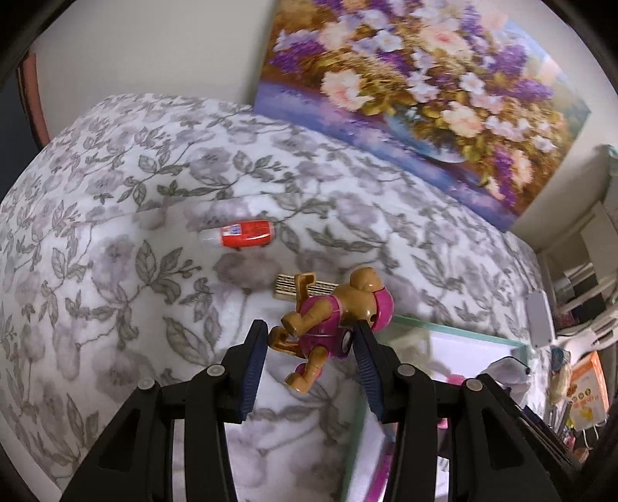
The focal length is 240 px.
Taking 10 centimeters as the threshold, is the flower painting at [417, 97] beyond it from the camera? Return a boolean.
True
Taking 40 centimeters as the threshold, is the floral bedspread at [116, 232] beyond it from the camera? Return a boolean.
False
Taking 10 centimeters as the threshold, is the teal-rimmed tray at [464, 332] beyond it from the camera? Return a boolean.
True
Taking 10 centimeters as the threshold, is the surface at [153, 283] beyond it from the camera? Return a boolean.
True
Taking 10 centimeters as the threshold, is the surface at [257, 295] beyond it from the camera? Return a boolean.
True
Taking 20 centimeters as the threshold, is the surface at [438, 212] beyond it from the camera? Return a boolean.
True
